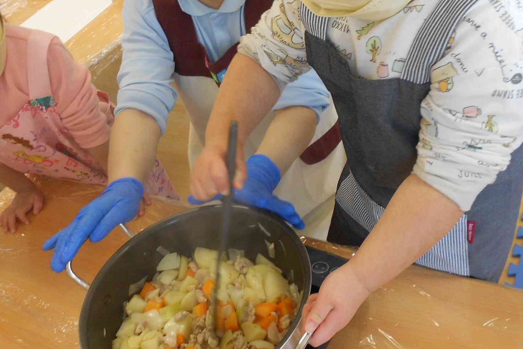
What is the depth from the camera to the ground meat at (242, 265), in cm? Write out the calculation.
Edges: (232, 259), (248, 270)
Physical span across the line of sight ≈ 2.9 cm
Span in pixels = √((248 - 232)² + (270 - 259)²) = 19 px
Focal length ≈ 460 px
Depth = focal length · physical span / span in pixels = 460 · 2.9 / 19 = 70.2 cm
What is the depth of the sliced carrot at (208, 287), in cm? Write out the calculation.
Edges: (207, 279), (212, 296)
Physical span across the line of sight ≈ 2.7 cm
Span in pixels = √((212 - 207)² + (296 - 279)²) = 18 px
Depth = focal length · physical span / span in pixels = 460 · 2.7 / 18 = 69.0 cm
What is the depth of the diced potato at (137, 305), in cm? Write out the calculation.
Edges: (125, 305), (146, 305)
Physical span across the line of sight ≈ 3.1 cm
Span in pixels = 146 - 125 = 21 px
Depth = focal length · physical span / span in pixels = 460 · 3.1 / 21 = 67.9 cm
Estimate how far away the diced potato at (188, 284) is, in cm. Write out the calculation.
Edges: (181, 284), (198, 284)
Physical span across the line of sight ≈ 2.6 cm
Span in pixels = 198 - 181 = 17 px
Depth = focal length · physical span / span in pixels = 460 · 2.6 / 17 = 70.4 cm
